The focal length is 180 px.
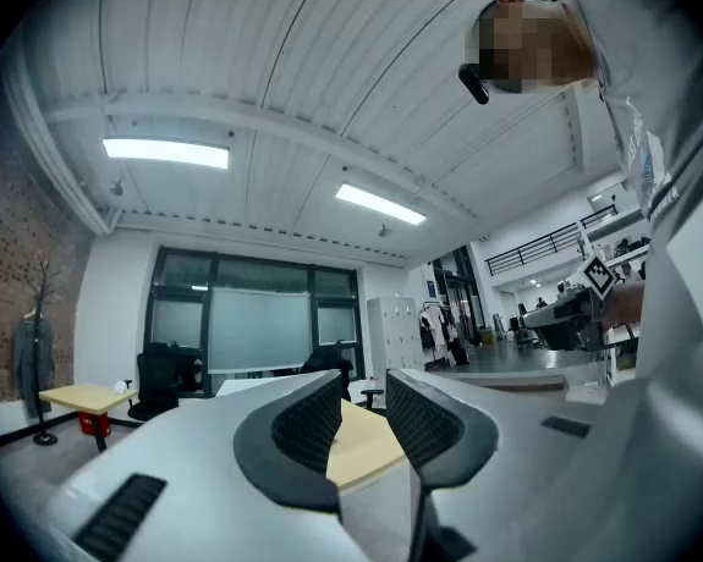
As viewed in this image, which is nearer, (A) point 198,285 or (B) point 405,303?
(A) point 198,285

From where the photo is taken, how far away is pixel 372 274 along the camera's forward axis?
3.864 metres

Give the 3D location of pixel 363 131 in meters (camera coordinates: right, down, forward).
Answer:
(0.094, -1.397, 1.437)

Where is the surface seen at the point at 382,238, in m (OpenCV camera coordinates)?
(0.581, -0.813, 3.451)

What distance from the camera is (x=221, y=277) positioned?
2.790 meters

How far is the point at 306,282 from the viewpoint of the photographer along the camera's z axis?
353.8 cm

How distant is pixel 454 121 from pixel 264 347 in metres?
3.810

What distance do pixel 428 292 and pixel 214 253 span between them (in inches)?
189.31

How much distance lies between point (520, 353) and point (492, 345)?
2252mm

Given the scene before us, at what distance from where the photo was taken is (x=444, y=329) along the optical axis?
3.937m

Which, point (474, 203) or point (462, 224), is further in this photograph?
point (462, 224)

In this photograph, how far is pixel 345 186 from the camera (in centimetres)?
166.5

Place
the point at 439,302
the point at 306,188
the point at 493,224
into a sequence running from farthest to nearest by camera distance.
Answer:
the point at 439,302 > the point at 493,224 > the point at 306,188

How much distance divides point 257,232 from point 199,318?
5.299 feet

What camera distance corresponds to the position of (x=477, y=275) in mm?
6929

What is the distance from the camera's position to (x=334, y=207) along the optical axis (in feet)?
8.201

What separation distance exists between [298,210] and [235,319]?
195.3cm

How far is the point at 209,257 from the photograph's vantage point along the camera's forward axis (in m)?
2.709

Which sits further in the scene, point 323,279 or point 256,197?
point 323,279

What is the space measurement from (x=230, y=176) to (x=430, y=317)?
4.355 meters

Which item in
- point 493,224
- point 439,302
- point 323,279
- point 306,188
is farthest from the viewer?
point 439,302

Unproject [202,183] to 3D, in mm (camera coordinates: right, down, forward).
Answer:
(-1802, -1151, 1744)

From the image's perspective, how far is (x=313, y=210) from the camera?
2.539 m
